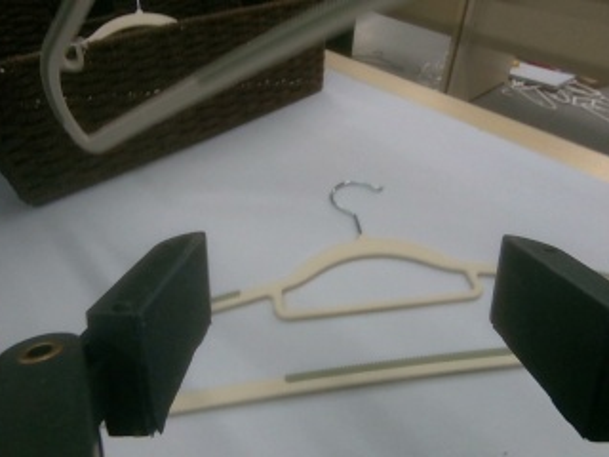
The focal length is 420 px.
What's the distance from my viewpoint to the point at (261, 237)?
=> 0.349 m
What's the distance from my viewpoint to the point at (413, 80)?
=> 2.101 m
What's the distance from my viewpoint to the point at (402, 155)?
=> 0.441 m
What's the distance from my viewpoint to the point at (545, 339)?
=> 0.082 m
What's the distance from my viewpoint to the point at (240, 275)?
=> 0.317 m
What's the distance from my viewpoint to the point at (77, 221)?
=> 0.361 m
